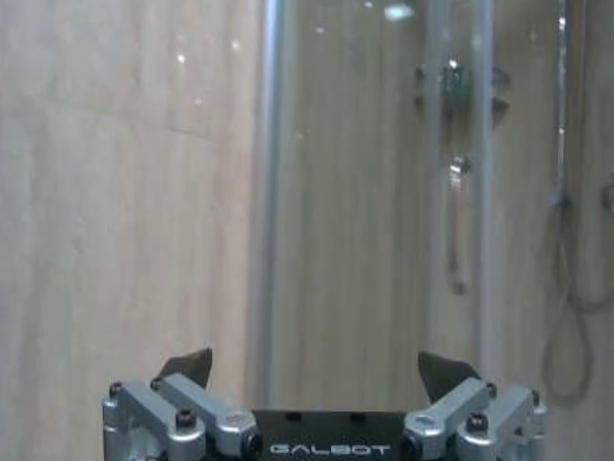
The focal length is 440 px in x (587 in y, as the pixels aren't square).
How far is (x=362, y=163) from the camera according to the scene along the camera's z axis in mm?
760

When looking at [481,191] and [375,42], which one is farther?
[375,42]

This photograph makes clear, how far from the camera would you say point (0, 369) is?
0.598m

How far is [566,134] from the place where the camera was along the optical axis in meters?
1.254

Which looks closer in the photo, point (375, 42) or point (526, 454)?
point (526, 454)

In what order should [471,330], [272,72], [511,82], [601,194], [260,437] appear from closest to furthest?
[260,437] → [471,330] → [272,72] → [601,194] → [511,82]

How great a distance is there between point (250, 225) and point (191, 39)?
0.293 meters

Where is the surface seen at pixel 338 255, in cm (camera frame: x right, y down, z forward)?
(5.6, 3.3, 78.5)

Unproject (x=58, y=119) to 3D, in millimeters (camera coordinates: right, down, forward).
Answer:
(-374, -125, 638)

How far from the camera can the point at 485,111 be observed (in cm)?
64.8

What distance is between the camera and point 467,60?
2.144ft

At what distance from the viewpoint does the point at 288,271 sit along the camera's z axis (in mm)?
867

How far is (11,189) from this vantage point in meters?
0.599

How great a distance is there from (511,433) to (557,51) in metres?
1.402

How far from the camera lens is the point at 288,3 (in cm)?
90.5

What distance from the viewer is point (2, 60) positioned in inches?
23.16

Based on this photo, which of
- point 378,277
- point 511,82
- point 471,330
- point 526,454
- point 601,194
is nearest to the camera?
point 526,454

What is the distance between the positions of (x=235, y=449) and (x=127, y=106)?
0.686m

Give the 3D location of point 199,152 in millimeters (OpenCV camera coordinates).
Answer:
(-203, -110, 813)

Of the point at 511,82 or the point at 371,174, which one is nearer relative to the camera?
the point at 371,174

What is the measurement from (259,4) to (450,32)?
42.1cm

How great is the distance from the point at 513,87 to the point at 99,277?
1255 mm

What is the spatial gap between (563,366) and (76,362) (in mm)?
1221
